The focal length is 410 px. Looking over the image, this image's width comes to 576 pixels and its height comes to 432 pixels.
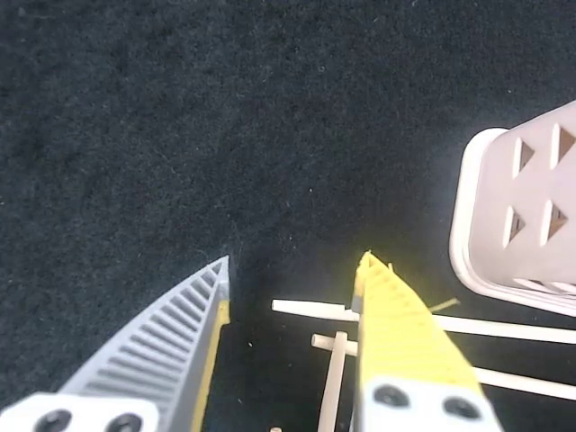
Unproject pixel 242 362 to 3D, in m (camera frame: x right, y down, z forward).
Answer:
(-0.013, 0.054, 0.148)

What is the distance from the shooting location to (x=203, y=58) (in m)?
0.161

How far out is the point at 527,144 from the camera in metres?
0.146

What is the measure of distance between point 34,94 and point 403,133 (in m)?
0.143

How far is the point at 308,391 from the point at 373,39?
146 millimetres

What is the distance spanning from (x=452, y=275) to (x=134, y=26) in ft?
0.524

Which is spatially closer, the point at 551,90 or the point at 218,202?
the point at 218,202

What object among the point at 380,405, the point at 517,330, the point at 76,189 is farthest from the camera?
the point at 517,330

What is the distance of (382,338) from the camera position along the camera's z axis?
93 millimetres

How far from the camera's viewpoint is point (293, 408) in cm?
14.9

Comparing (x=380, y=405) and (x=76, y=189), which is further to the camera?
(x=76, y=189)

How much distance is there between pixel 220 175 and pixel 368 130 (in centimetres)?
6.5

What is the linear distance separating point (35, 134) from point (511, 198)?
6.71 inches

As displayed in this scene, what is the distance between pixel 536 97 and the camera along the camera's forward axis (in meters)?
0.191

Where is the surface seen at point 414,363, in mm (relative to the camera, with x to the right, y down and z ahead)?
(28, 31, 84)

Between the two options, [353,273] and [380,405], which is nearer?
[380,405]

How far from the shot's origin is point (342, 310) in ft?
0.514

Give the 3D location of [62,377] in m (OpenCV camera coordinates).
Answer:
(-0.071, 0.055, 0.136)

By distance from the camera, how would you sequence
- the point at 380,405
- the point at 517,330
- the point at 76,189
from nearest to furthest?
the point at 380,405
the point at 76,189
the point at 517,330

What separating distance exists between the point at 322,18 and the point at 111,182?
10.9cm

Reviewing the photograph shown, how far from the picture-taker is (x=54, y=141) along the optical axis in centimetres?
14.5

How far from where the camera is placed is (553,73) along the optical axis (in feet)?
0.639

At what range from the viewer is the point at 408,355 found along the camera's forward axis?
87mm
